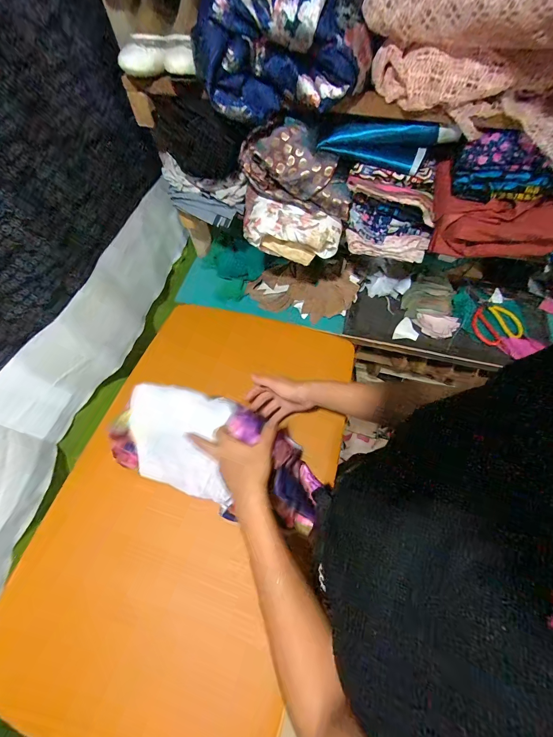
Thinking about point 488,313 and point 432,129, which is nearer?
point 432,129

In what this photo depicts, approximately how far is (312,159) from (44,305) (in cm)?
57.3

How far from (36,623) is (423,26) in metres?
1.021

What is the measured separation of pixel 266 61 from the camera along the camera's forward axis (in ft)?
1.424

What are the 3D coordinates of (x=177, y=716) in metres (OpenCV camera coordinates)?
(-0.139, 0.487, 0.478)

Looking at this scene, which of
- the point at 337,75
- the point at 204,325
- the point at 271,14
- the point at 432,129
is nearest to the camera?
the point at 271,14

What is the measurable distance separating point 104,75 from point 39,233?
0.338m

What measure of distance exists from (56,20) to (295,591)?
0.905 metres

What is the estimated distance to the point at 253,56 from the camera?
1.410ft

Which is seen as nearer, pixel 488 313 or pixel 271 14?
pixel 271 14

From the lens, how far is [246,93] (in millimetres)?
469

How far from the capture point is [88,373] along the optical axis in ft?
2.496

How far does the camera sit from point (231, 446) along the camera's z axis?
438 millimetres

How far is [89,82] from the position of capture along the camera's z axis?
21.62 inches

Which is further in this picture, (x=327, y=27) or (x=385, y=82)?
(x=385, y=82)

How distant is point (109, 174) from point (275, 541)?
76.6 cm

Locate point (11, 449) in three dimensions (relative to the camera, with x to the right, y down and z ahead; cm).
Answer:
(-51.5, 15.3, 62.4)

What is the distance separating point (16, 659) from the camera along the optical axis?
18.68 inches

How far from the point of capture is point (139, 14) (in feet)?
1.677

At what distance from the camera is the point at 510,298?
0.853 m

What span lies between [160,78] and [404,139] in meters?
0.443

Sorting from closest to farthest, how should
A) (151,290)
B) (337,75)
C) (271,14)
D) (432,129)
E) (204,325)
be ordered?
(271,14) → (337,75) → (432,129) → (204,325) → (151,290)

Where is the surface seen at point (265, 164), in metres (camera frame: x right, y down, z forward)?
(-0.020, -0.383, 0.548)
